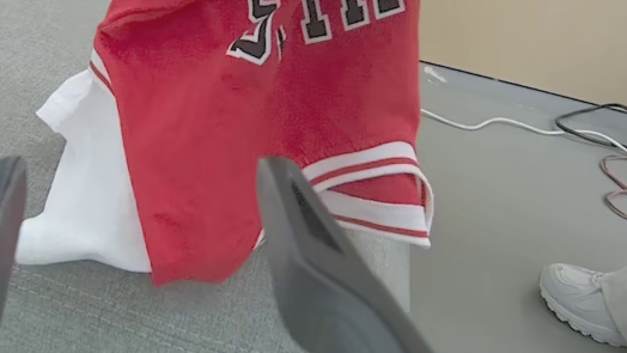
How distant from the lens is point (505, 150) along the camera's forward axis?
135.0cm

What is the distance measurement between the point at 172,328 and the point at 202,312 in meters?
0.02

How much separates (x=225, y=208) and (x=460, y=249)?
2.626 ft

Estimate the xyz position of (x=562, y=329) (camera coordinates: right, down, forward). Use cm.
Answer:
(32.9, 20.9, 92.1)

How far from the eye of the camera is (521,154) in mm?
1351

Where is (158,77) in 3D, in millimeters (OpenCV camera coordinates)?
(-65, -43, 246)

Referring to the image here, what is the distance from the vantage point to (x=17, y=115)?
13.40 inches

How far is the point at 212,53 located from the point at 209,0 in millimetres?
21

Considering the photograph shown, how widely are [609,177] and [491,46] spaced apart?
0.41 metres

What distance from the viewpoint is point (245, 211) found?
264 mm

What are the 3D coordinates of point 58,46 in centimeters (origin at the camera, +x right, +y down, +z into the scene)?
(-19.0, -10.0, 41.3)

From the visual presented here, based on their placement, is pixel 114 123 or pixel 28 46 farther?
pixel 28 46

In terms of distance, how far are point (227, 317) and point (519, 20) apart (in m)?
1.40

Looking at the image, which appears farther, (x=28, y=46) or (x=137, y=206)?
(x=28, y=46)

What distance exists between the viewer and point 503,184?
1.23 meters

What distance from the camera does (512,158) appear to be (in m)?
1.32

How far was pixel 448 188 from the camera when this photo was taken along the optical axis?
115.0 cm

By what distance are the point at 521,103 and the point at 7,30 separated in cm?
135.9

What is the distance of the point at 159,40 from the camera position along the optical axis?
243mm

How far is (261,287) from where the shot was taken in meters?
0.32
